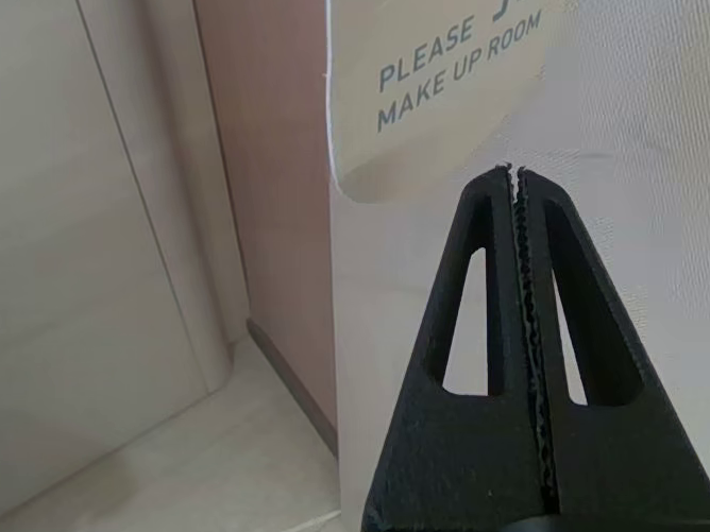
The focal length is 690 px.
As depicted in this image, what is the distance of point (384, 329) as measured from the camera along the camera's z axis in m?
0.488

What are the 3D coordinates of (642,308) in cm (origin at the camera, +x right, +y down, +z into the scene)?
(11.2, 1.7, 25.7)

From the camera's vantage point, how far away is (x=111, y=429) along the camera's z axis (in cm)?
101.8

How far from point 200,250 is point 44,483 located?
40.1 cm

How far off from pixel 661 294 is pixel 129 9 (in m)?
0.554

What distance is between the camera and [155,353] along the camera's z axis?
38.37 inches

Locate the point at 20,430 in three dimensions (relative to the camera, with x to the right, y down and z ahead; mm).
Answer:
(-402, 199, 901)

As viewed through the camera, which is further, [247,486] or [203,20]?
[247,486]

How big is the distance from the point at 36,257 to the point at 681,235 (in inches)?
26.73

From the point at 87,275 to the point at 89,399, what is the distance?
0.221 m

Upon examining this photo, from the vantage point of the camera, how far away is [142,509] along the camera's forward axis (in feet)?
3.273

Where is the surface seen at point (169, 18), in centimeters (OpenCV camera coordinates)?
(-18.0, -24.3, 68.5)

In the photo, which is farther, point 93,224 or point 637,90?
point 93,224

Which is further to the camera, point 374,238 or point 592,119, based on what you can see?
point 374,238

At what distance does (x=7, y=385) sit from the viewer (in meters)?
0.839

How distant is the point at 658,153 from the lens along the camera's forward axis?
21.2cm

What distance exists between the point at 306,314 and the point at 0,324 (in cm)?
32.2

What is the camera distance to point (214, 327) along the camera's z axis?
1015 millimetres

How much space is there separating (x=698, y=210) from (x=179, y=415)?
0.968 m

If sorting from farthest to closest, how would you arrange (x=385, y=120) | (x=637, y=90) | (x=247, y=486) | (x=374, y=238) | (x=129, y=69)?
(x=247, y=486) > (x=129, y=69) > (x=374, y=238) > (x=637, y=90) > (x=385, y=120)

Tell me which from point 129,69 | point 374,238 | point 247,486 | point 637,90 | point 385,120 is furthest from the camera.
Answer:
point 247,486

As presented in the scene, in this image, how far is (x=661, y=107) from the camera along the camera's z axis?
0.661 feet

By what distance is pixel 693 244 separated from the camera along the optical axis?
0.219m
